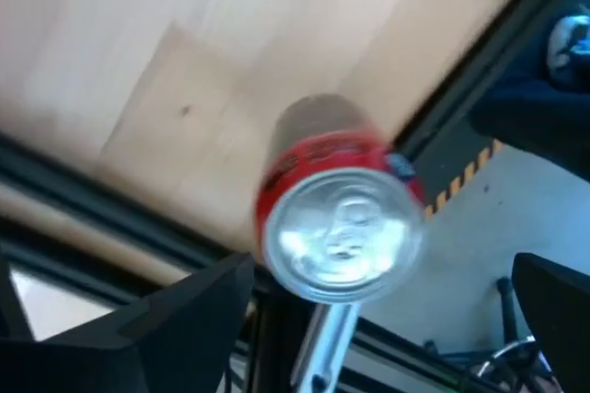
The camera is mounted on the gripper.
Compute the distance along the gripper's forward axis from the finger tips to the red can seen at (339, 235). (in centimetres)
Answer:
1.6 centimetres
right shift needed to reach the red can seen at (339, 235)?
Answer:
no
